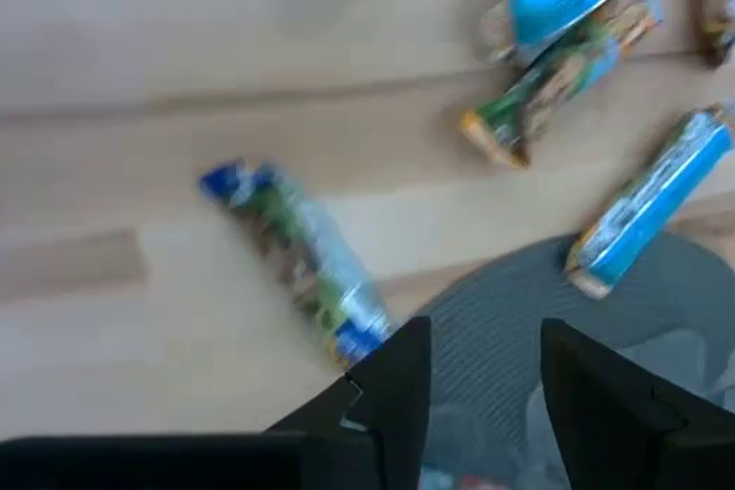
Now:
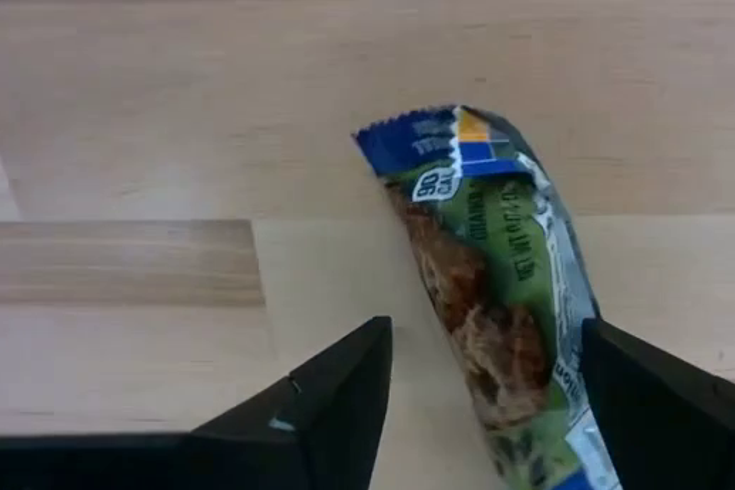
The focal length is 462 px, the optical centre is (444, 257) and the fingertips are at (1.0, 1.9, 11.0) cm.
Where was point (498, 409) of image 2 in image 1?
[294, 290]
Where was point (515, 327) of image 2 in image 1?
[294, 247]
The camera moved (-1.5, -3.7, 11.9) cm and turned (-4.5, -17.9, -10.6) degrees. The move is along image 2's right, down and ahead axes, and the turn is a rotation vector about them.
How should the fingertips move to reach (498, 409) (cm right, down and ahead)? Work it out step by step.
In image 1: (294, 290)
Lens distortion: small
Without the rotation = (294, 290) rotated by (4.5, 17.9, 10.6) degrees = (443, 239)
Disparity in y = 239 - 409 = -170 px
Pixels from centre = 239 - 257 = -18 px
Depth = (focal length * move down - pixels from centre * move ahead) / disparity = (462 * (-3.7) - (-18) * 11.9) / (-170) = (-1709.4 - (-214.2)) / (-170) = -1495.2 / (-170) = 8.8 cm
Right of the camera = (x - centre x) * depth / focal length = (498 - 444) * 8.8 / 462 = 1.0 cm
Down from the camera = (y - centre y) * depth / focal length = (409 - 257) * 8.8 / 462 = 2.9 cm
From the fingertips = (right, down, depth) - fingertips = (1.0, 2.9, 8.8) - (1.0, 1.9, 11.0) = (0.0, 1.0, -2.2) cm
Would closing now pinch that exact spot? yes
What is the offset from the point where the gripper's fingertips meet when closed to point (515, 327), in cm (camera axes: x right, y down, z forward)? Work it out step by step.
In image 1: (294, 247)
Lens distortion: small
Without the rotation = (294, 247) rotated by (4.5, 17.9, 10.6) degrees = (450, 199)
Disparity in y = 199 - 327 = -128 px
Pixels from centre = 199 - 257 = -58 px
Depth = (focal length * move down - pixels from centre * move ahead) / disparity = (462 * (-3.7) - (-58) * 11.9) / (-128) = (-1709.4 - (-690.2)) / (-128) = -1019.2 / (-128) = 8.0 cm
Right of the camera = (x - centre x) * depth / focal length = (515 - 444) * 8.0 / 462 = 1.2 cm
Down from the camera = (y - centre y) * depth / focal length = (327 - 257) * 8.0 / 462 = 1.2 cm
From the fingertips = (right, down, depth) - fingertips = (1.2, 1.2, 8.0) - (1.0, 1.9, 11.0) = (0.2, -0.7, -3.0) cm
Would closing now pinch that exact spot? maybe
